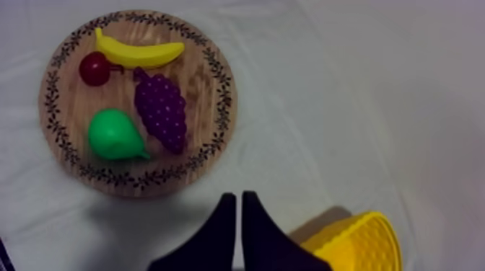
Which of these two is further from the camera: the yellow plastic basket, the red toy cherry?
yellow plastic basket
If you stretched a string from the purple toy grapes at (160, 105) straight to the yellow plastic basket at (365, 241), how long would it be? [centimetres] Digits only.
39.9
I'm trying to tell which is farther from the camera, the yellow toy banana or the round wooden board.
round wooden board
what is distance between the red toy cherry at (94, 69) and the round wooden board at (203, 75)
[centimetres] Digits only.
17.1
